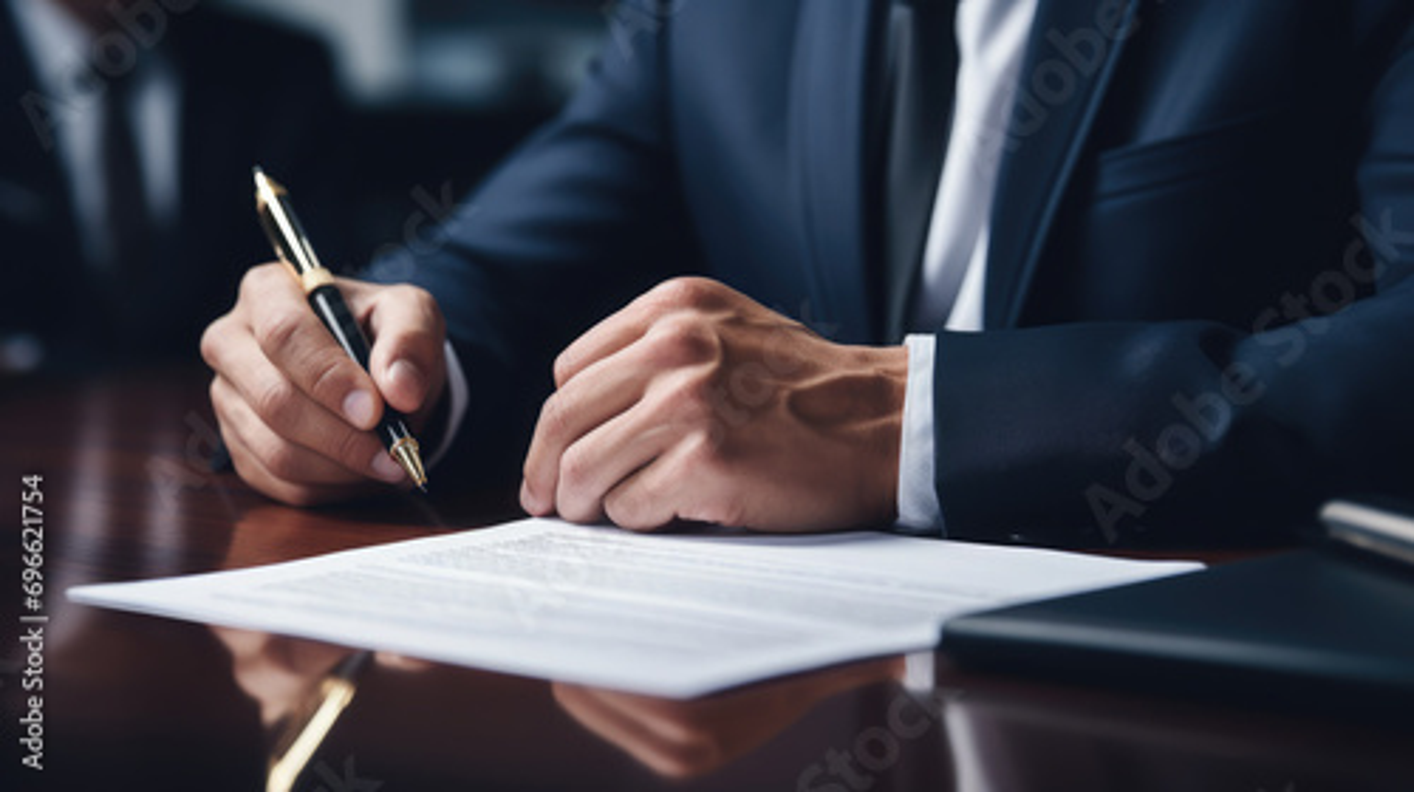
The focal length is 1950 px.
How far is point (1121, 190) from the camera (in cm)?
84.3
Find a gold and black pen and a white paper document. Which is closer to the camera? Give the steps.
Gold and black pen: pixel (329, 309), depth ≈ 76.0 cm
White paper document: pixel (629, 598), depth ≈ 55.5 cm
Comparison: 55.5 < 76.0
Closer: white paper document
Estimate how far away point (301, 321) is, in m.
0.748
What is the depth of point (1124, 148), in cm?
84.2
